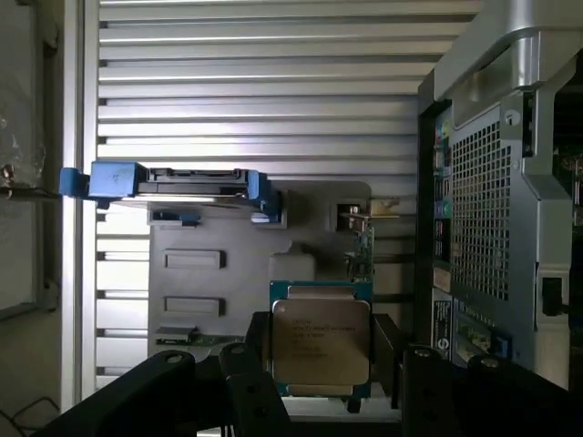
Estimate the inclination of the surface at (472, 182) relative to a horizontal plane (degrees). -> 90
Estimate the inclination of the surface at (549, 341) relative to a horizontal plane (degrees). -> 1
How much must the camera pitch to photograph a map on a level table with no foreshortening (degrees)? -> 4
